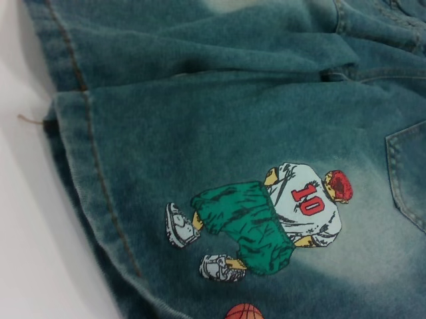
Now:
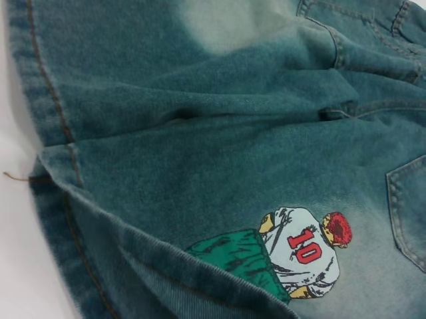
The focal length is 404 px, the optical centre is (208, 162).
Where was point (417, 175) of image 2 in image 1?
[414, 140]
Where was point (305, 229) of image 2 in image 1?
[308, 184]
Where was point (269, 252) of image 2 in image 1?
[274, 204]
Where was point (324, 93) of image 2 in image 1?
[327, 54]
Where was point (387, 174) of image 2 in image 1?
[387, 137]
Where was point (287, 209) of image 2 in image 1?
[291, 165]
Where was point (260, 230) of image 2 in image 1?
[265, 183]
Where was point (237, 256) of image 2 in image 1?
[244, 205]
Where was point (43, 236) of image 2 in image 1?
[57, 175]
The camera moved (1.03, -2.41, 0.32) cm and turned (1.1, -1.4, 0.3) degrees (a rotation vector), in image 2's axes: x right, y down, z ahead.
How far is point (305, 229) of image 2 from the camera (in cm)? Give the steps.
Same point in image 1: (308, 184)
Lens distortion: small
With the camera's turn undone = (308, 184) rotated by (-1.1, 1.4, -0.3) degrees = (319, 191)
Shift in y = 191 - 229 = -38 px
Pixels from centre = 191 - 162 = 29 px
Depth = (focal length * move down - pixels from centre * move ahead) / shift = (404 * (-2.41) - 29 * 0.32) / (-38) = (-973.64 - 9.28) / (-38) = -982.92 / (-38) = 25.9 cm
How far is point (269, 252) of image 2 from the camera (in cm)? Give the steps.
Same point in image 1: (274, 204)
Lens distortion: small
With the camera's turn undone = (274, 204) rotated by (-1.1, 1.4, -0.3) degrees = (285, 212)
Shift in y = 212 - 252 = -40 px
Pixels from centre = 212 - 162 = 50 px
Depth = (focal length * move down - pixels from centre * move ahead) / shift = (404 * (-2.41) - 50 * 0.32) / (-40) = (-973.64 - 16) / (-40) = -989.64 / (-40) = 24.7 cm
